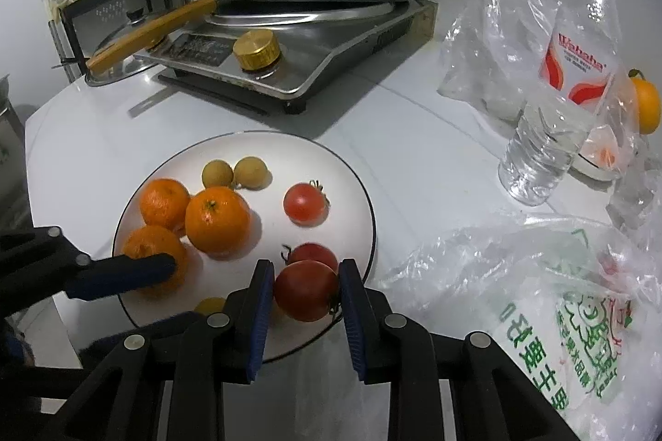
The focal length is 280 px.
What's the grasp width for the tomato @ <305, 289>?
around 1.0 inches

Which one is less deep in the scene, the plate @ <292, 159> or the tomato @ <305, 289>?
the tomato

